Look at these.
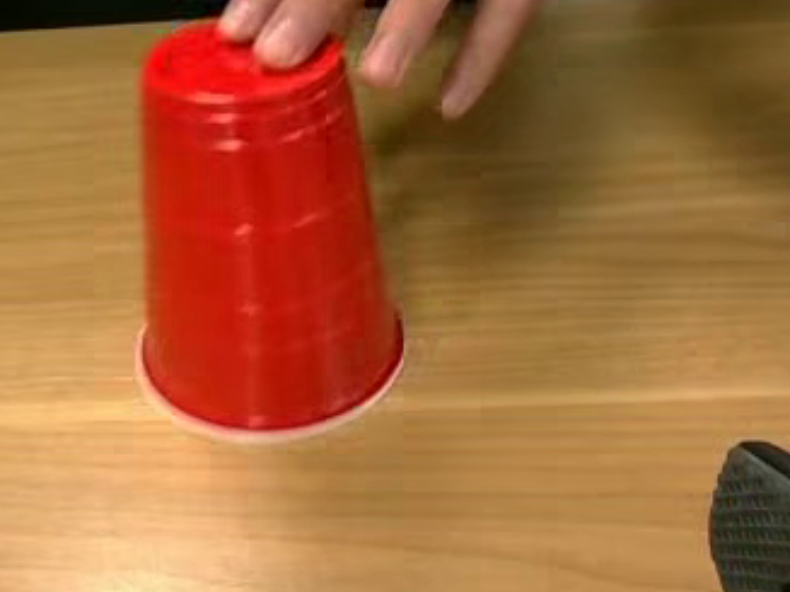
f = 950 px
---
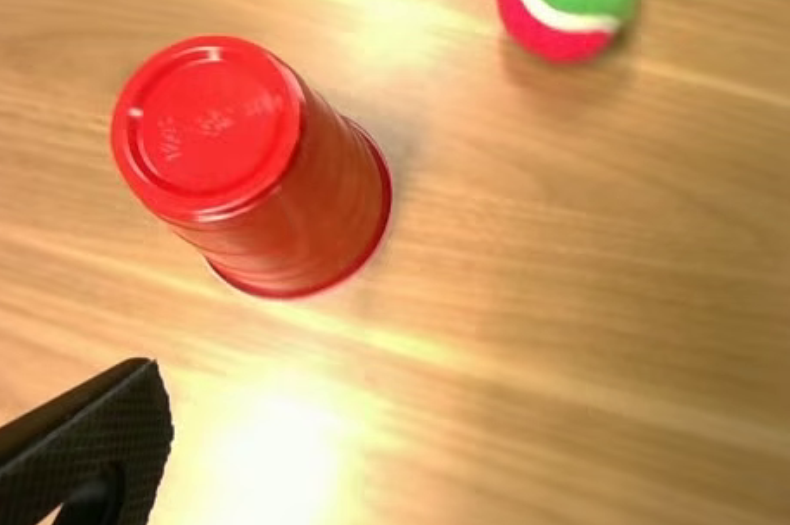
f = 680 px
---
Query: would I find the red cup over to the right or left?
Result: Left
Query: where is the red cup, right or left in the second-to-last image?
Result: Left
